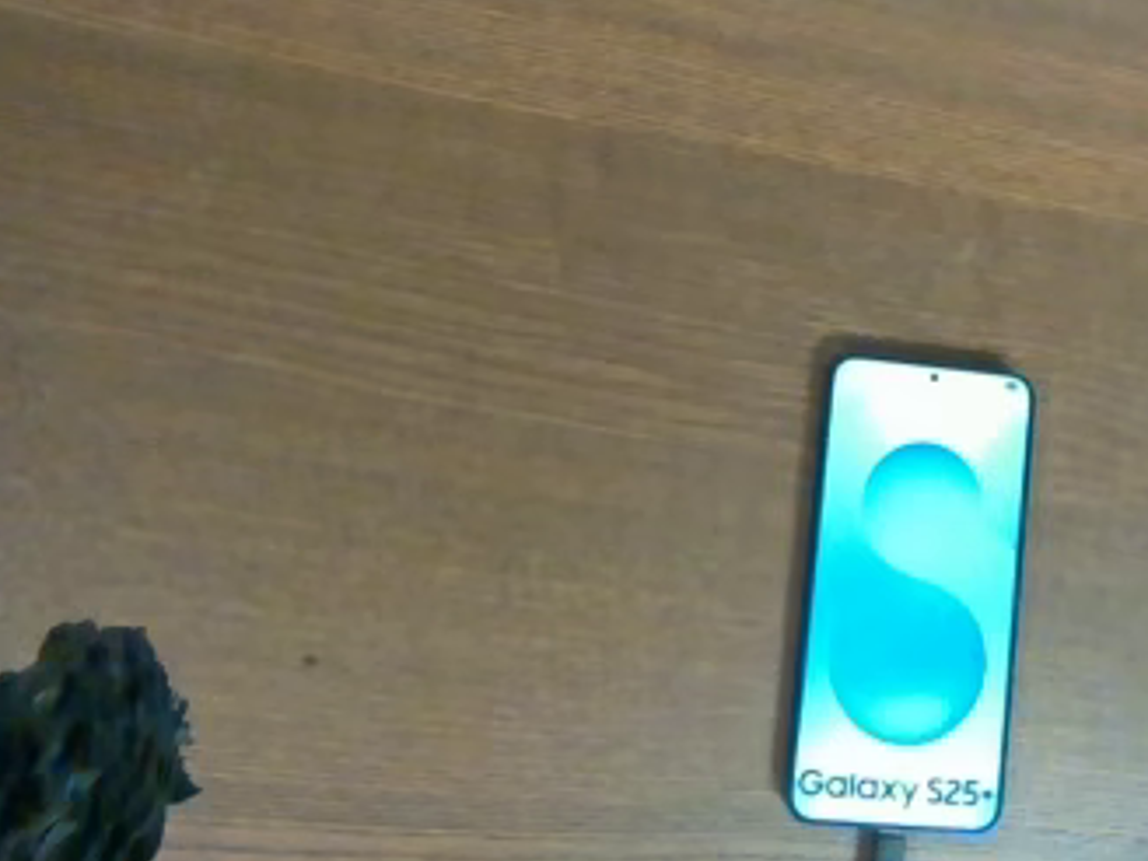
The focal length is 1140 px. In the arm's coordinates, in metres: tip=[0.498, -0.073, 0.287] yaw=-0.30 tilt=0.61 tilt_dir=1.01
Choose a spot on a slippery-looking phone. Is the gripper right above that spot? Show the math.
Slippery-looking phone: at (922, 463)
Where the gripper would land: (560, 499)
Error right in the picture ≈ 0.125 m
Error up in the picture ≈ 0.012 m
Picture right, in the arm's axes = (cos(yaw), sin(yaw)) = (cos(-0.30), sin(-0.30)) = (0.955, -0.296)
Picture up, in the arm's axes = (-sin(yaw), cos(yaw)) = (0.296, 0.955)
Move = error right · picture right + error up · picture up = 0.125 · (0.955, -0.296) + 0.012 · (0.296, 0.955) = (0.123, -0.026) m
New position = tip + move = (0.498, -0.073) + (0.123, -0.026) = (0.621, -0.099) m
Distance to move = √(0.123² + (-0.026)²) = 0.126 m
Lined up (within 0.02 m)? 0.126 ≥ 0.02, so no
